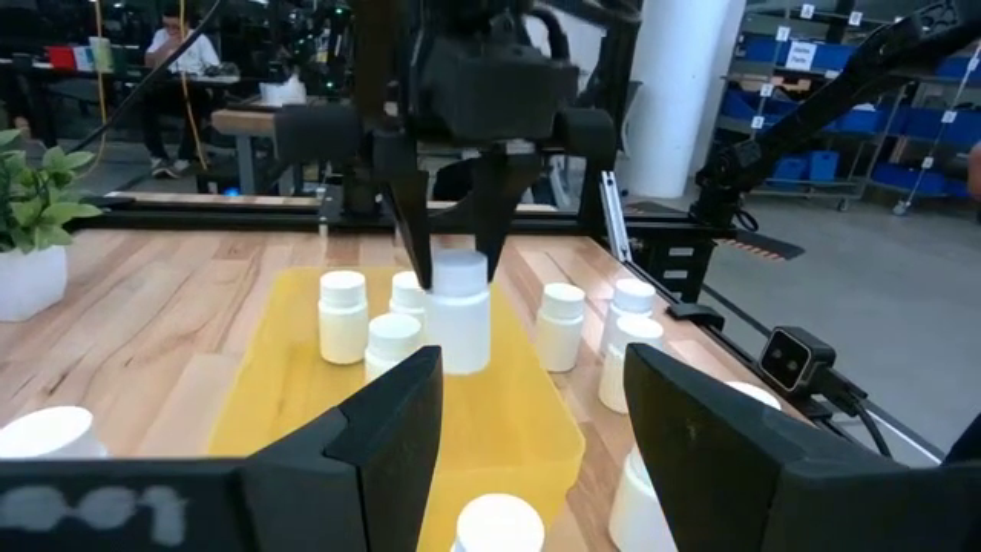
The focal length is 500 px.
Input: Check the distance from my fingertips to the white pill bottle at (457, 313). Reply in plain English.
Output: The white pill bottle at (457, 313) lies roughly 18.3 cm from the fingertips.
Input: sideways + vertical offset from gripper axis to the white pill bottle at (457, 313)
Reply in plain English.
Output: In the gripper's own frame, pointing the fingers straight at the white pill bottle at (457, 313) calls for a shift of 3.2 cm to the left and 6.1 cm down.
